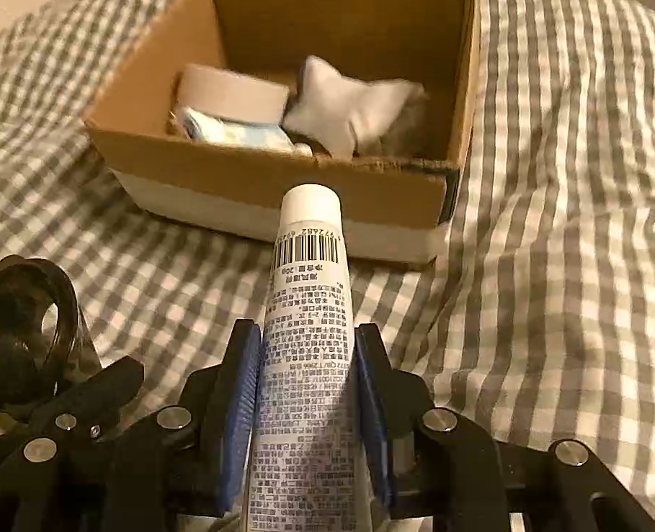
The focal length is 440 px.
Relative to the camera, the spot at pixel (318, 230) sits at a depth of 132 millimetres.
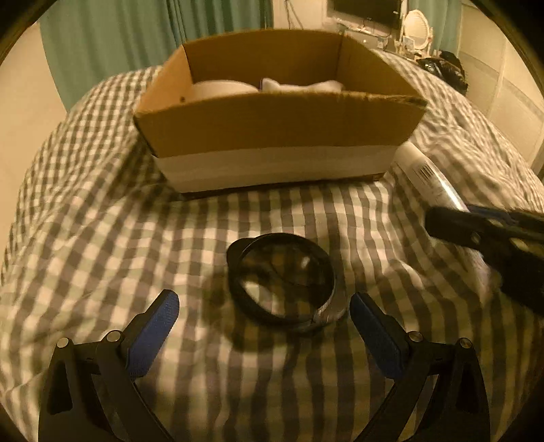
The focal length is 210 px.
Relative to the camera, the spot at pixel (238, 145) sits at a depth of 126 millimetres.
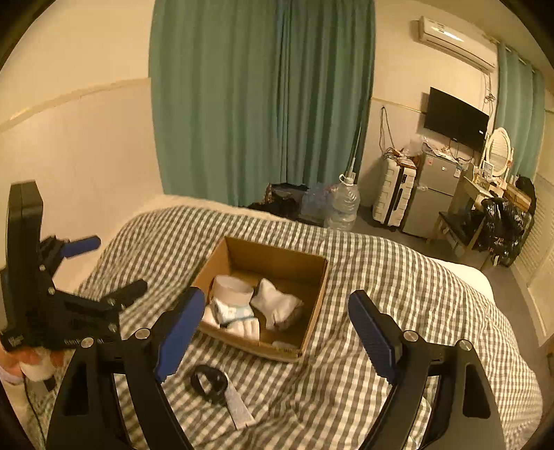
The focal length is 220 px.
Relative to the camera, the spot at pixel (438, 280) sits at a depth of 383 millimetres.
